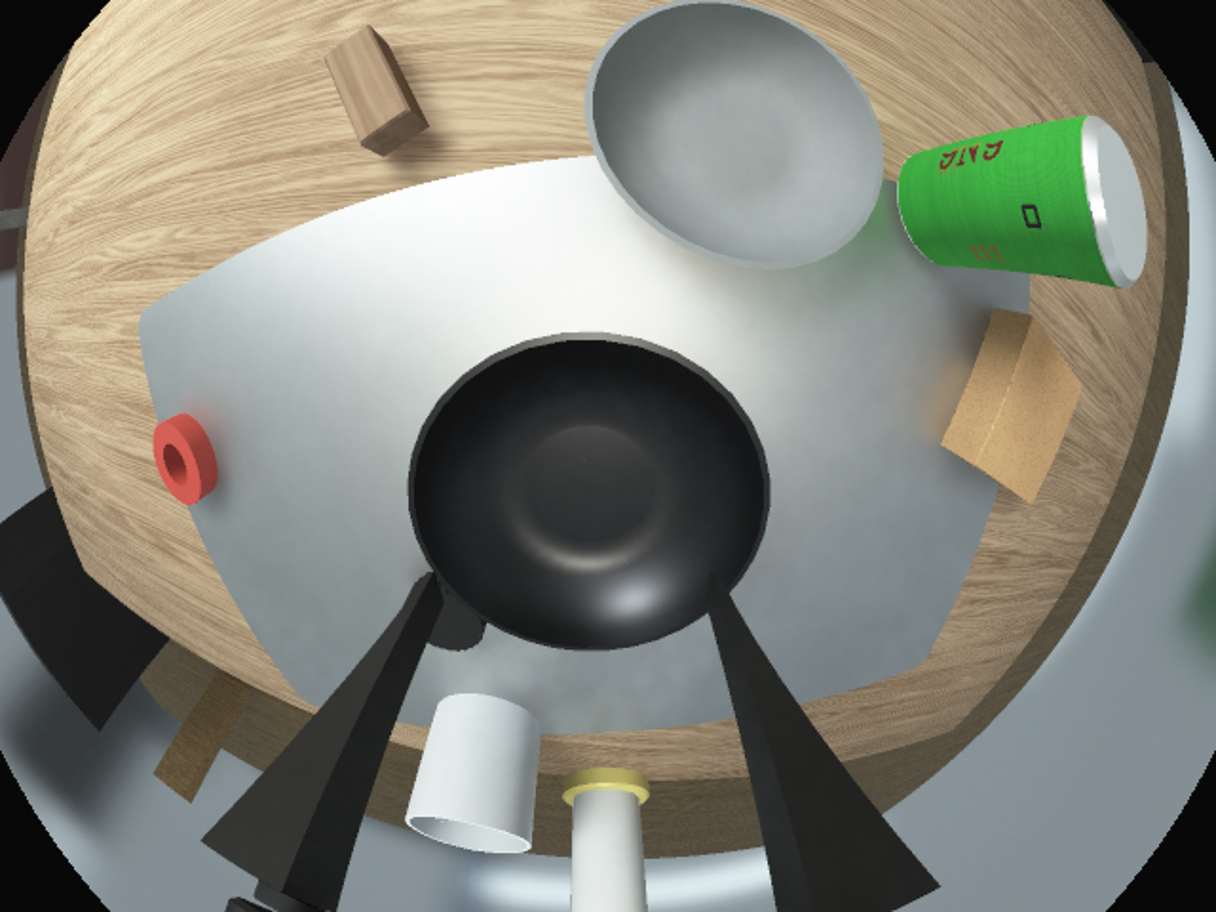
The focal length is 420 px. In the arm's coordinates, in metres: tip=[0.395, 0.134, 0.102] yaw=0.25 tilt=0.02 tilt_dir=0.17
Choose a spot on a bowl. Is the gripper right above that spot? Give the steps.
Bowl: pixel (588, 491)
Going straight down, the gripper lands at: (576, 505)
Error right in the picture ≈ 0.006 m
Error up in the picture ≈ 0.008 m
Picture right, in the arm's axes = (cos(yaw), sin(yaw)) = (cos(0.25), sin(0.25)) = (0.969, 0.247)
Picture up, in the arm's axes = (-sin(yaw), cos(yaw)) = (-0.247, 0.969)
Move = error right · picture right + error up · picture up = 0.006 · (0.969, 0.247) + 0.008 · (-0.247, 0.969) = (0.004, 0.009) m
Target = tip + move = (0.395, 0.134) + (0.004, 0.009) = (0.399, 0.143) m
Distance to move = √(0.004² + 0.009²) = 0.010 m
Lined up (within 0.02 m)? 0.010 < 0.02, so yes
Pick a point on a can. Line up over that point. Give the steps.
Can: pixel (990, 227)
Going straight down, the gripper lands at: (576, 505)
Error right in the picture ≈ 0.173 m
Error up in the picture ≈ 0.148 m
Picture right, in the arm's axes = (cos(yaw), sin(yaw)) = (cos(0.25), sin(0.25)) = (0.969, 0.247)
Picture up, in the arm's axes = (-sin(yaw), cos(yaw)) = (-0.247, 0.969)
Move = error right · picture right + error up · picture up = 0.173 · (0.969, 0.247) + 0.148 · (-0.247, 0.969) = (0.131, 0.186) m
Target = tip + move = (0.395, 0.134) + (0.131, 0.186) = (0.526, 0.320) m
Distance to move = √(0.131² + 0.186²) = 0.228 m
Lined up to begin with (within 0.02 m)? 0.228 ≥ 0.02, so no
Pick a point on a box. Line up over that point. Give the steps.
Box: pixel (1015, 405)
Going straight down, the gripper lands at: (576, 505)
Error right in the picture ≈ 0.256 m
Error up in the picture ≈ 0.064 m
Picture right, in the arm's axes = (cos(yaw), sin(yaw)) = (cos(0.25), sin(0.25)) = (0.969, 0.247)
Picture up, in the arm's axes = (-sin(yaw), cos(yaw)) = (-0.247, 0.969)
Move = error right · picture right + error up · picture up = 0.256 · (0.969, 0.247) + 0.064 · (-0.247, 0.969) = (0.232, 0.125) m
Target = tip + move = (0.395, 0.134) + (0.232, 0.125) = (0.627, 0.259) m
Distance to move = √(0.232² + 0.125²) = 0.264 m
Lined up to begin with (within 0.02 m)? 0.264 ≥ 0.02, so no
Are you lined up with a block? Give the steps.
Block: pixel (375, 92)
Going straight down, the gripper lands at: (576, 505)
Error right in the picture ≈ -0.080 m
Error up in the picture ≈ 0.206 m
Picture right, in the arm's axes = (cos(yaw), sin(yaw)) = (cos(0.25), sin(0.25)) = (0.969, 0.247)
Picture up, in the arm's axes = (-sin(yaw), cos(yaw)) = (-0.247, 0.969)
Move = error right · picture right + error up · picture up = -0.080 · (0.969, 0.247) + 0.206 · (-0.247, 0.969) = (-0.128, 0.180) m
Target = tip + move = (0.395, 0.134) + (-0.128, 0.180) = (0.267, 0.314) m
Distance to move = √((-0.128)² + 0.180²) = 0.221 m
Lined up (within 0.02 m)? 0.221 ≥ 0.02, so no
